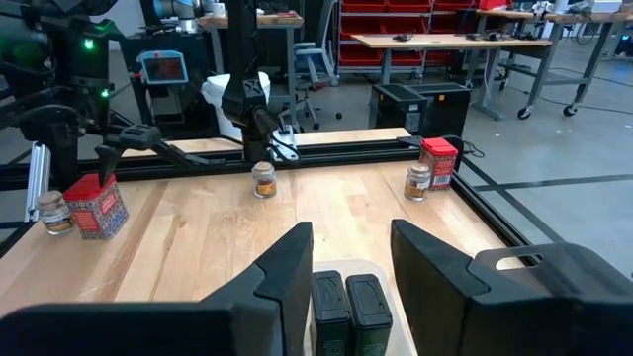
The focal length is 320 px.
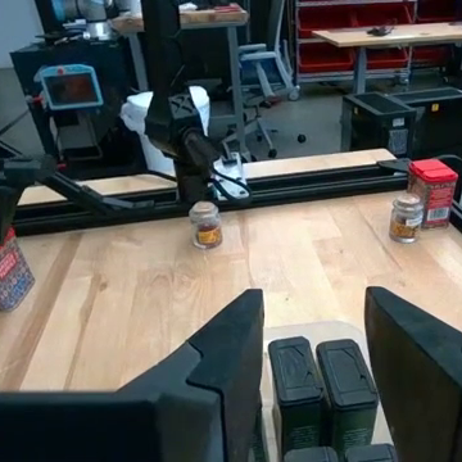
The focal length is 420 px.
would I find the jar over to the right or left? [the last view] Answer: right
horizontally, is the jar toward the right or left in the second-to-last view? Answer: left
